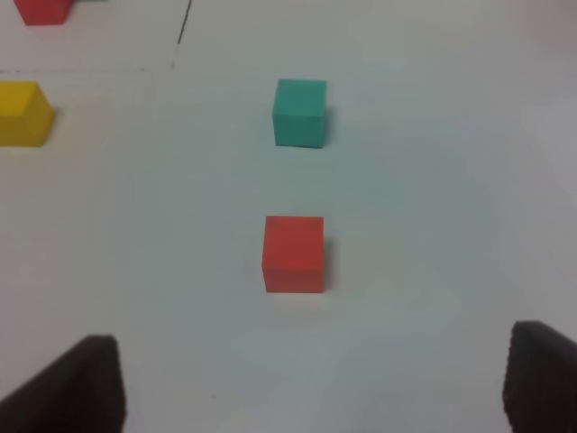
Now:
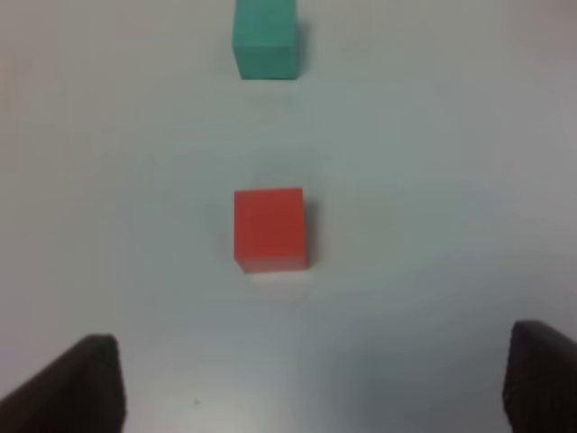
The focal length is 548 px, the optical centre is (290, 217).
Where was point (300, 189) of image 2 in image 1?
[322, 218]
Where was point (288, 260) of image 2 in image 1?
[307, 277]
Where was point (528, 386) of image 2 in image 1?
on the gripper
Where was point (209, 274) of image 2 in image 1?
[236, 293]
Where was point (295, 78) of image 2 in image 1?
[321, 147]
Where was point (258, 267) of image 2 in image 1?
[280, 285]
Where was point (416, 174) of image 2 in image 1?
[420, 225]
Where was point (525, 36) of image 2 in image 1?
[514, 128]
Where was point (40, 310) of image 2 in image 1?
[84, 313]
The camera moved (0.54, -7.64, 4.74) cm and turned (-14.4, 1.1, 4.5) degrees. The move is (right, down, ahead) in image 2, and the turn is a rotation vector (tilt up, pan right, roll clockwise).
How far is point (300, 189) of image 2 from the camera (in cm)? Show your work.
Match in image 1: (322, 218)
Lens distortion: small
With the camera's turn undone = (322, 218) rotated by (14.4, -1.1, -4.5) degrees = (307, 75)
Disparity in y = 75 - 189 = -114 px
Pixels from centre = 75 - 217 = -142 px
Depth = (focal length · move down - pixels from centre · move ahead) / disparity = (548 · (-7.64) - (-142) · 4.74) / (-114) = (-4186.72 - (-673.08)) / (-114) = -3513.64 / (-114) = 30.8 cm
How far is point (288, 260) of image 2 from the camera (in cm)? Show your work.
Match in image 1: (307, 277)
Lens distortion: small
With the camera's turn undone = (307, 277) rotated by (14.4, -1.1, -4.5) degrees = (296, 138)
Disparity in y = 138 - 260 = -122 px
Pixels from centre = 138 - 217 = -79 px
Depth = (focal length · move down - pixels from centre · move ahead) / disparity = (548 · (-7.64) - (-79) · 4.74) / (-122) = (-4186.72 - (-374.46)) / (-122) = -3812.26 / (-122) = 31.2 cm
